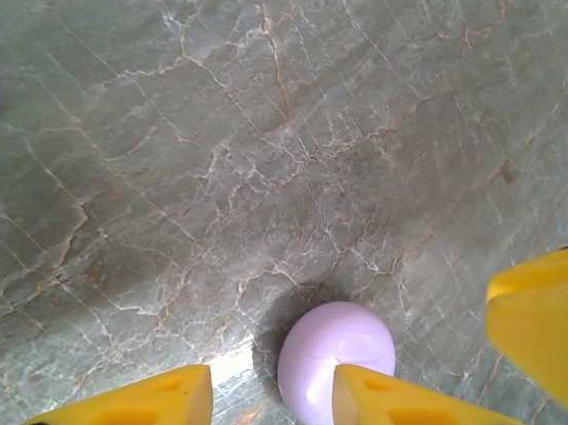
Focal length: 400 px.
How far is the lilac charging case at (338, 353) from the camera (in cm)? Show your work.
True size ≈ 4.6 cm
Edges: (287, 405), (376, 317)
Size in the image = sqrt((376 - 287)^2 + (405 - 317)^2) = 125 px
Distance = focal length * true size / size in the image = 400 * 4.6 / 125 = 14.7 cm
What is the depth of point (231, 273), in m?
0.142
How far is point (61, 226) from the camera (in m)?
0.116
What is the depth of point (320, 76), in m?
0.153
